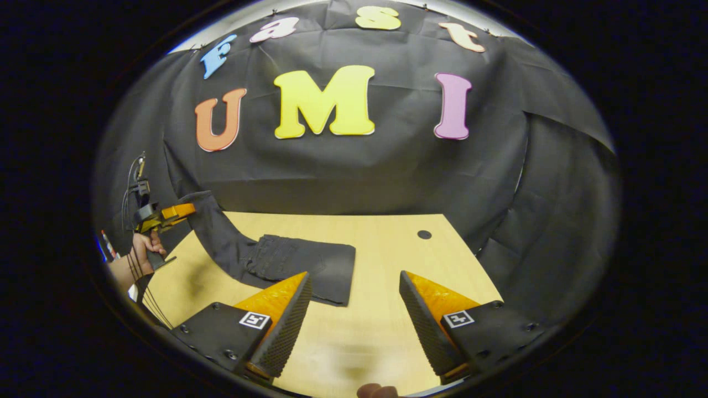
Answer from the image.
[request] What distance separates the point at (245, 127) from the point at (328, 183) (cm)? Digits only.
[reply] 44.6
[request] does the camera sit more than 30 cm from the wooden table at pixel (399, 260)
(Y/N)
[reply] Y
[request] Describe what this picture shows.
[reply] A fisheye view shows gripper jaws over a light wooden table with a dark folded garment on it, another gripper held by a hand at the left, and colourful letters spelling "Fast UMI" on a black cloth backdrop.
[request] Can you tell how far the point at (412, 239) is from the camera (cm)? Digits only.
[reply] 60.6
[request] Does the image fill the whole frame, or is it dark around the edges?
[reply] It is dark around the edges, with the scene showing inside a rounded fisheye view.
